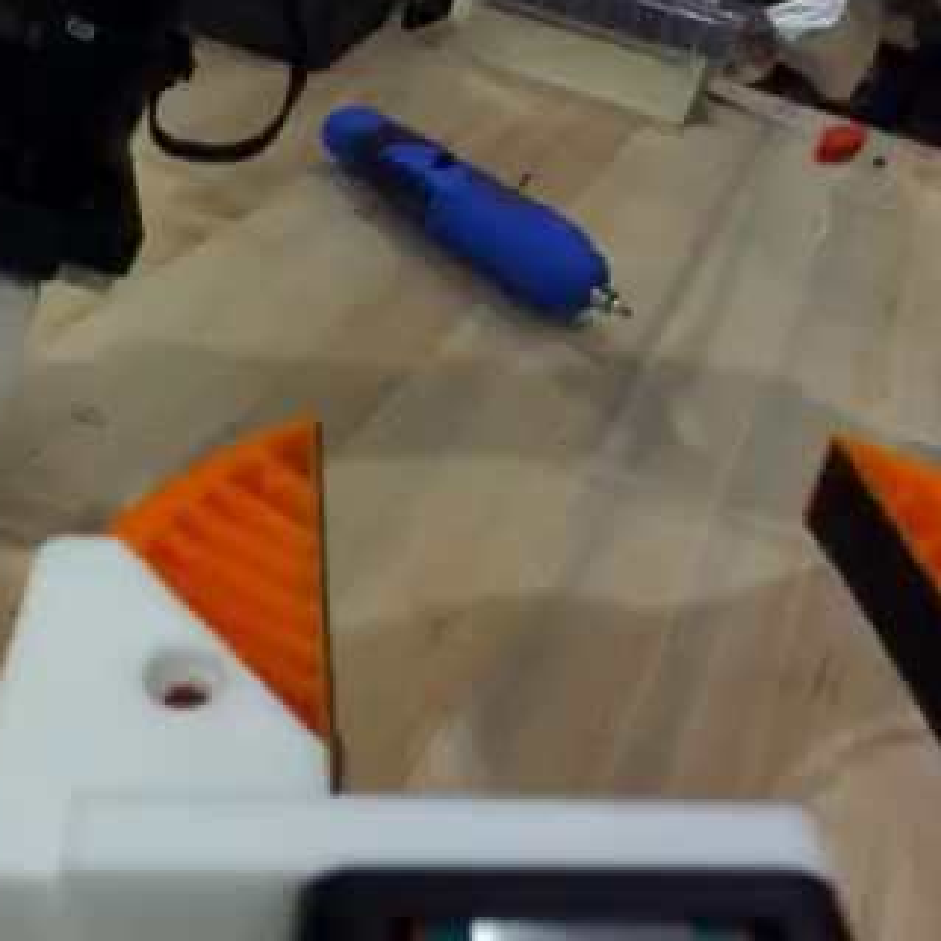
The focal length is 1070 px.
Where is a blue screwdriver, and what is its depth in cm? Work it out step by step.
Position in the image: (479, 216)
Endpoints: (455, 254), (499, 184)
Span in the image = sqrt((499 - 455)^2 + (254 - 184)^2) = 83 px
Real span: about 4.3 cm
Distance from the camera = focal length * real span / span in the image = 1070 * 4.3 / 83 = 55.4 cm
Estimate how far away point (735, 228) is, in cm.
68.0
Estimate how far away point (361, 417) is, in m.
0.464
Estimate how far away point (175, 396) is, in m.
0.455
